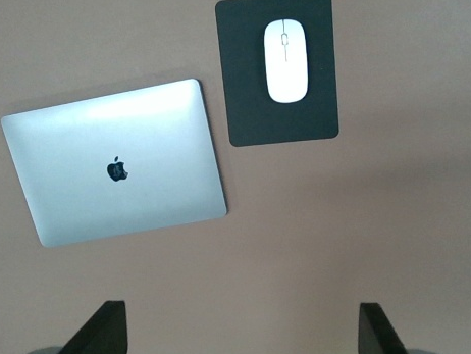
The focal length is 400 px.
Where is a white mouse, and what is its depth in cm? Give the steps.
Location: (285, 47)
Opposite edges: (283, 19), (288, 102)
Apparent span = √((288 - 283)² + (102 - 19)²) = 83 px
True span ≈ 11.3 cm
Depth = focal length · true span / apparent span = 400 · 11.3 / 83 = 54.5 cm
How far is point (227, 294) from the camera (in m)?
0.651
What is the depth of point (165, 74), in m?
0.578
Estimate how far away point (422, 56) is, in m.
0.571
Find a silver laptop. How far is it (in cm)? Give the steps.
Location: (122, 163)
Opposite edges: (22, 184), (212, 146)
Apparent span = √((212 - 22)² + (184 - 146)²) = 194 px
True span ≈ 30.3 cm
Depth = focal length · true span / apparent span = 400 · 30.3 / 194 = 62.5 cm
